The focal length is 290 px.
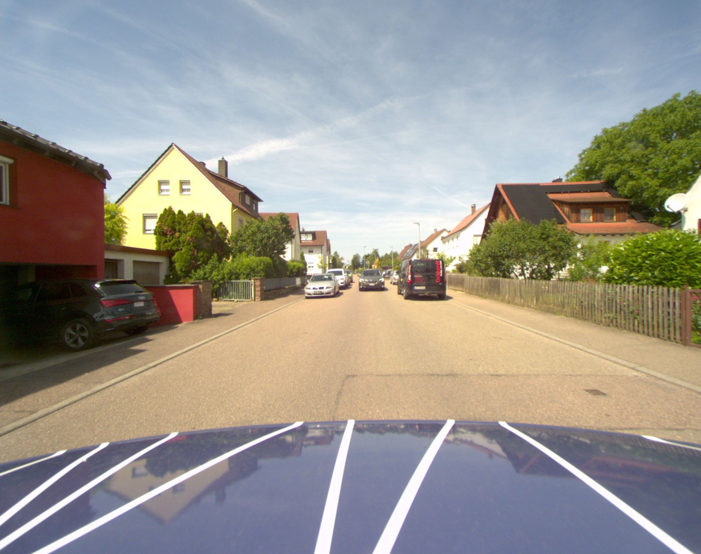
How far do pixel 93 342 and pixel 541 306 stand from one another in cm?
1218

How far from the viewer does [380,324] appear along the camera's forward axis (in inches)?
348

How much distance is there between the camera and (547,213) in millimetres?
24641

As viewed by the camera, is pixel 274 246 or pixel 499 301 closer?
pixel 499 301

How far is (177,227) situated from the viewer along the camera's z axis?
607 inches

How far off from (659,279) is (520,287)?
14.8 ft

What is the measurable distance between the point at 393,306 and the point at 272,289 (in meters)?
7.83

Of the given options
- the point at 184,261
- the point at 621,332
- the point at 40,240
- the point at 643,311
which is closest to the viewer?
the point at 643,311

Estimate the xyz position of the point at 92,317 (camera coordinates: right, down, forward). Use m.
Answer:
(-5.72, 0.90, 6.57)

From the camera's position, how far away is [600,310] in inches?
278

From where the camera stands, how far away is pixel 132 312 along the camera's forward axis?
7284 mm

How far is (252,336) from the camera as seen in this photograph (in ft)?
26.1

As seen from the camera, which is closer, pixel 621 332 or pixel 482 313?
pixel 621 332

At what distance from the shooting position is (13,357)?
24.5ft

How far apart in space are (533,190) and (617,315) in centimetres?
2472

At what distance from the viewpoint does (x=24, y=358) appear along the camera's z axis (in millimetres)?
7445

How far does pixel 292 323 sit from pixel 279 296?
8864mm

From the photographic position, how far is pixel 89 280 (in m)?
9.26

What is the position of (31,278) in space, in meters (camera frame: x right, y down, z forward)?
(-9.88, 0.03, 9.15)

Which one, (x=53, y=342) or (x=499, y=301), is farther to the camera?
(x=499, y=301)

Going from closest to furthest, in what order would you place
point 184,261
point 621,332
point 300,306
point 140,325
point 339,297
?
point 621,332 < point 140,325 < point 300,306 < point 184,261 < point 339,297

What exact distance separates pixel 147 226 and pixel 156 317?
1715 cm

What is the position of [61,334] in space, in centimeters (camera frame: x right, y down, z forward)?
(-642, 127, 657)
